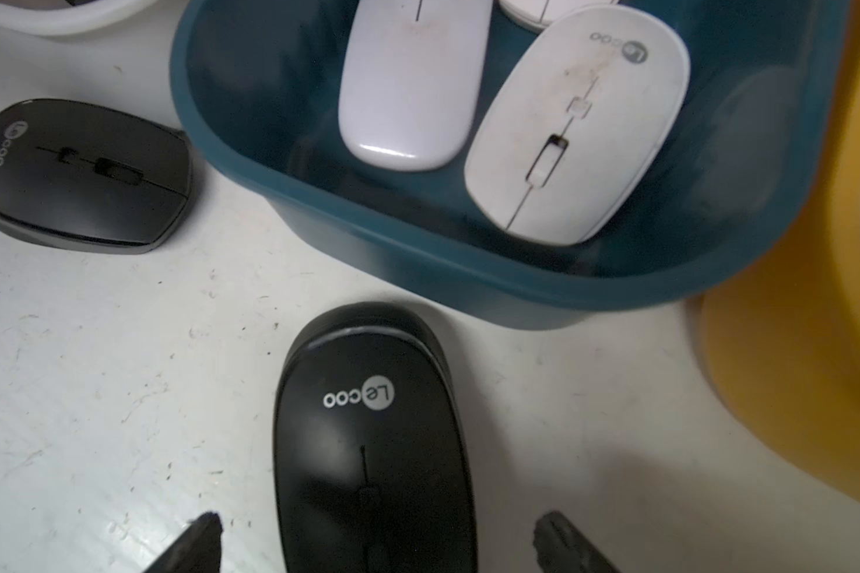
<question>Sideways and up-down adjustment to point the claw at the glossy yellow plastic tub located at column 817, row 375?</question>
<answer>right by 9.6 centimeters, up by 3.7 centimeters</answer>
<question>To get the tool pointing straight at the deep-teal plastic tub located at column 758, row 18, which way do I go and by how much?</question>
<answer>right by 11.6 centimeters, up by 10.9 centimeters</answer>
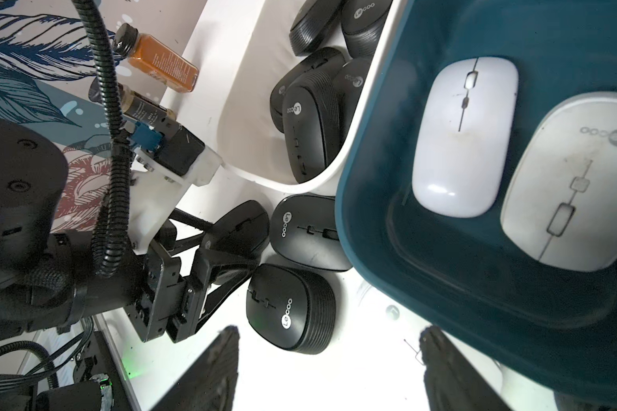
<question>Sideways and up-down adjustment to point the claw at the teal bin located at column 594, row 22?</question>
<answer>right by 17.4 centimeters, up by 10.1 centimeters</answer>
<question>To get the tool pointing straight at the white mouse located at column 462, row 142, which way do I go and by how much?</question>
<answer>right by 8.7 centimeters, up by 3.4 centimeters</answer>
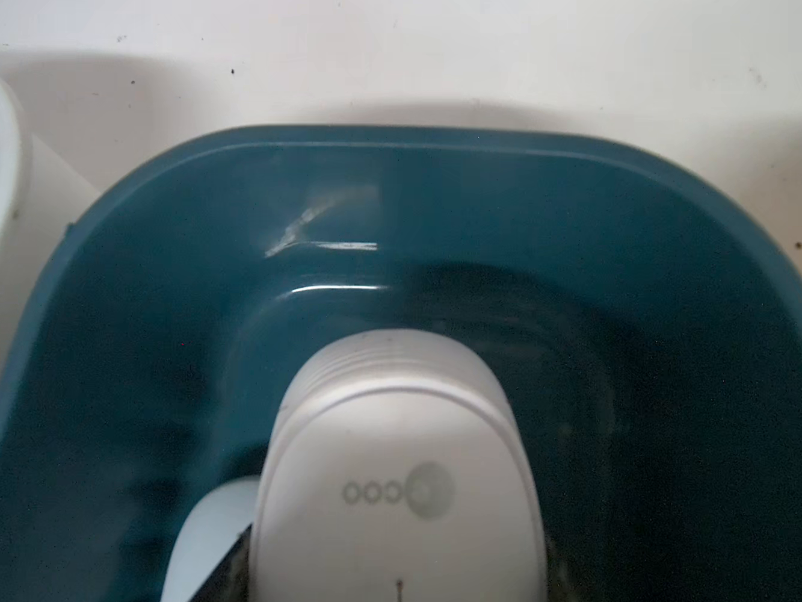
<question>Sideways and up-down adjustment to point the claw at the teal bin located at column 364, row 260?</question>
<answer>left by 1.2 centimeters, up by 4.3 centimeters</answer>
